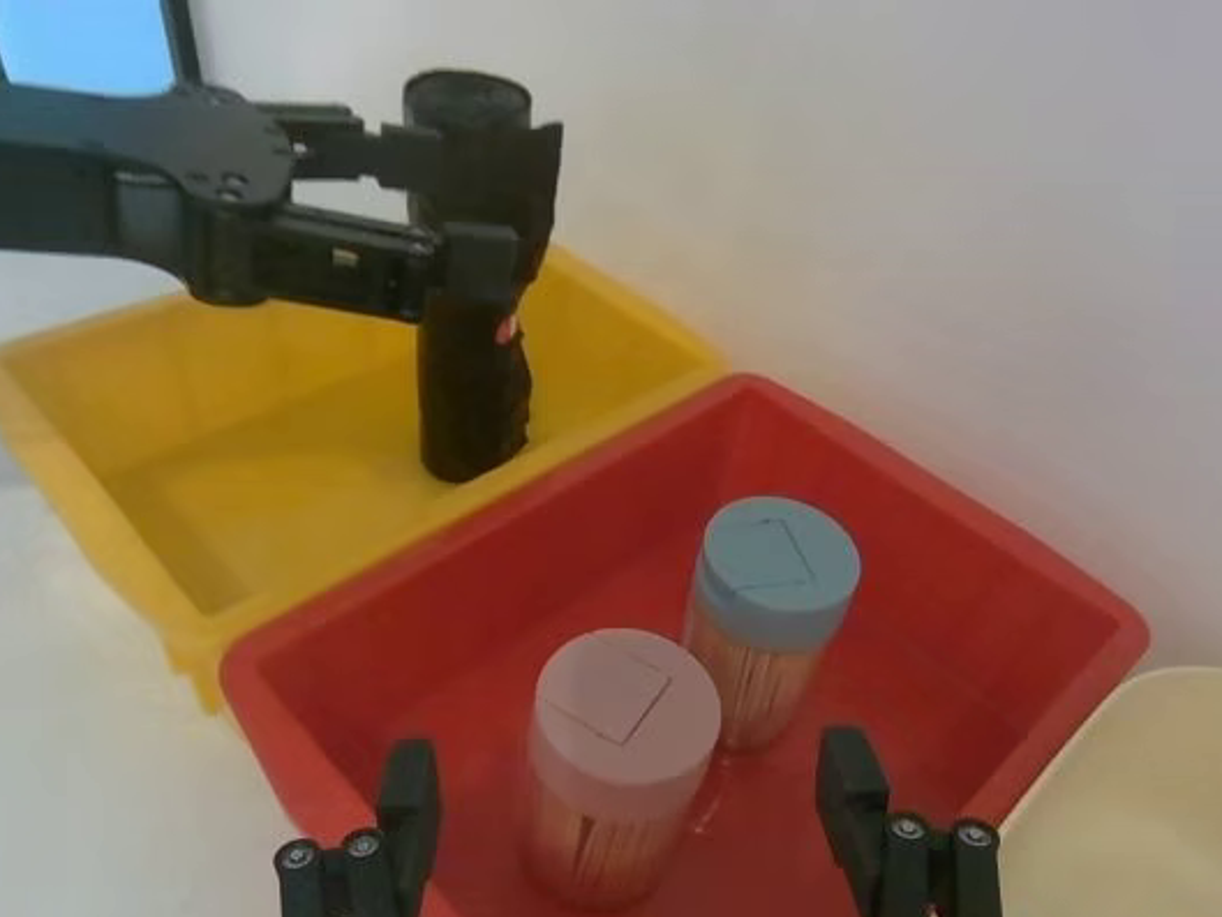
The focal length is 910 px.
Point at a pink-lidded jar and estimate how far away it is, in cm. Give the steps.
Location: (622, 733)
Edge pixels: (530, 755), (698, 783)
Apparent span = sqrt((698 - 530)^2 + (783 - 755)^2) = 170 px
True span ≈ 4.5 cm
Depth = focal length * true span / apparent span = 910 * 4.5 / 170 = 24.1 cm
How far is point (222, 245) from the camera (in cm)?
21.8
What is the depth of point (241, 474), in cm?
42.1
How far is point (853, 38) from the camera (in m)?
0.35
